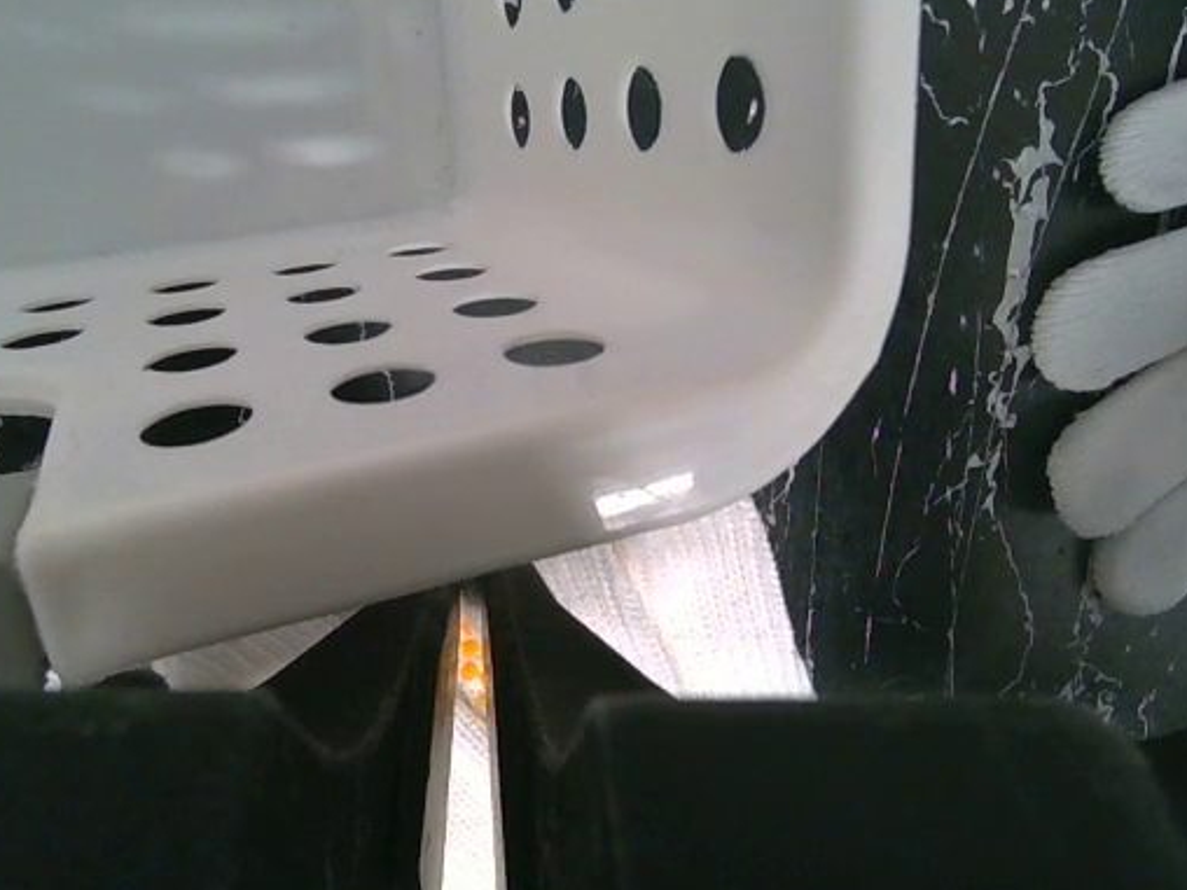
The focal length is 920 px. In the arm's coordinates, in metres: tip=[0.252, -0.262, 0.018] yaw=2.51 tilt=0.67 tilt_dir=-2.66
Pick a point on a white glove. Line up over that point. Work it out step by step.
White glove: pixel (1141, 473)
Going straight down, the gripper lands at: (455, 534)
Error right in the image ~ 0.148 m
Error up in the image ~ -0.002 m
Image right, in the arm's axes = (cos(yaw), sin(yaw)) = (cos(2.51), sin(2.51)) = (-0.807, 0.590)
Image up, in the arm's axes = (-sin(yaw), cos(yaw)) = (-0.590, -0.807)
Move = error right * image right + error up * image up = 0.148 * (-0.807, 0.590) + (-0.002) * (-0.590, -0.807) = (-0.118, 0.089) m
Goal = tip + move = (0.252, -0.262) + (-0.118, 0.089) = (0.134, -0.173) m
Length of the move = sqrt((-0.118)**2 + 0.089**2) = 0.148 m
Lined up to begin with (within 0.02 m)? 0.148 >= 0.02, so no
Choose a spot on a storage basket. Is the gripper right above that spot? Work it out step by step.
Storage basket: pixel (426, 227)
Going straight down, the gripper lands at: (455, 534)
Error right in the image ~ -0.007 m
Error up in the image ~ 0.052 m
Image right, in the arm's axes = (cos(yaw), sin(yaw)) = (cos(2.51), sin(2.51)) = (-0.807, 0.590)
Image up, in the arm's axes = (-sin(yaw), cos(yaw)) = (-0.590, -0.807)
Move = error right * image right + error up * image up = -0.007 * (-0.807, 0.590) + 0.052 * (-0.590, -0.807) = (-0.025, -0.046) m
Goal = tip + move = (0.252, -0.262) + (-0.025, -0.046) = (0.227, -0.308) m
Length of the move = sqrt((-0.025)**2 + (-0.046)**2) = 0.052 m
Lined up (within 0.02 m)? 0.052 >= 0.02, so no
